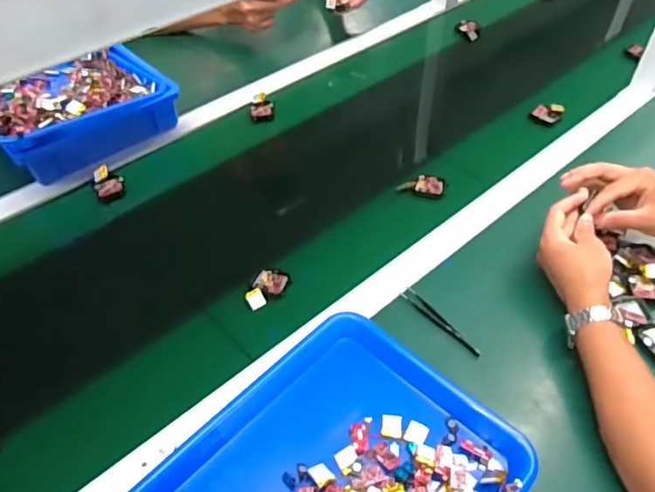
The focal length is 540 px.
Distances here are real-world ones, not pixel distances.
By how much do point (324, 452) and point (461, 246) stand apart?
30.4 cm

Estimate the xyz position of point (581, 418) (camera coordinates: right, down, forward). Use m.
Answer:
(0.249, 0.169, 0.516)

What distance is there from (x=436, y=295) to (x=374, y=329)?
0.094 metres

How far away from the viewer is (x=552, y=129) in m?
0.825

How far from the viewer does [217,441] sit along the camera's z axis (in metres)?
0.499

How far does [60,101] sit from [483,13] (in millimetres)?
817

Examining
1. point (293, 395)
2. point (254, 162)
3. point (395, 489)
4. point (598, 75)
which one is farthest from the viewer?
point (254, 162)

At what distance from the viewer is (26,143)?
720mm

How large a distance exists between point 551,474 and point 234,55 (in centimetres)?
85.2

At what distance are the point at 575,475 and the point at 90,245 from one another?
682mm

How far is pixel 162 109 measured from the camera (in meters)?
0.808

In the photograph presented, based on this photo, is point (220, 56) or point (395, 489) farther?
point (220, 56)

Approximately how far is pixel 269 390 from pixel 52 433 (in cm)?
23.1

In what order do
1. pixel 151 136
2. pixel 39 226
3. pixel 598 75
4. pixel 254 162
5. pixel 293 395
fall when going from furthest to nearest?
pixel 254 162 > pixel 598 75 > pixel 151 136 > pixel 39 226 > pixel 293 395

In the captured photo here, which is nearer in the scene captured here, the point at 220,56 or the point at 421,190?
the point at 421,190

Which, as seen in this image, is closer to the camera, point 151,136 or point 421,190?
point 421,190

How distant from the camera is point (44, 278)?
76.1 centimetres

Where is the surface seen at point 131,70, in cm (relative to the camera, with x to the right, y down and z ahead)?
(-29.4, -26.3, 83.8)

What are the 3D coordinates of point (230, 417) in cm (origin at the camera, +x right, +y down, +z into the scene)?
(-9.1, 16.2, 50.7)

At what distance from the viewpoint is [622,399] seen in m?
0.476

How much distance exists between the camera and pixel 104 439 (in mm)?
587

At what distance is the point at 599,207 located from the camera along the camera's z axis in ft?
1.984

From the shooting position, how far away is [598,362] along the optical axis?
19.88 inches
